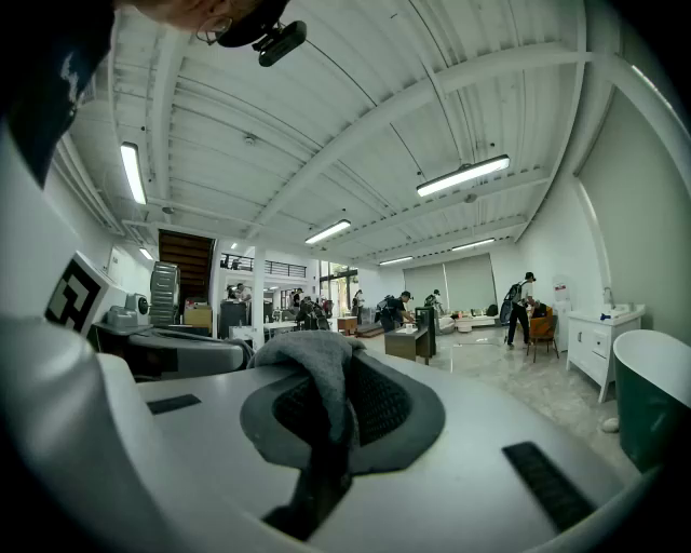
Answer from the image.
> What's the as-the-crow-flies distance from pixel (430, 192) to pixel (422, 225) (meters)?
Around 1.83 meters, point to point.
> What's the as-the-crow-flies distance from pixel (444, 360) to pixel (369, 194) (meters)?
Around 3.30 meters, point to point.
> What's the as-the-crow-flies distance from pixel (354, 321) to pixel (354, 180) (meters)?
Around 4.26 meters, point to point.
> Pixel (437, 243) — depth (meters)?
It's 4.22 meters away.
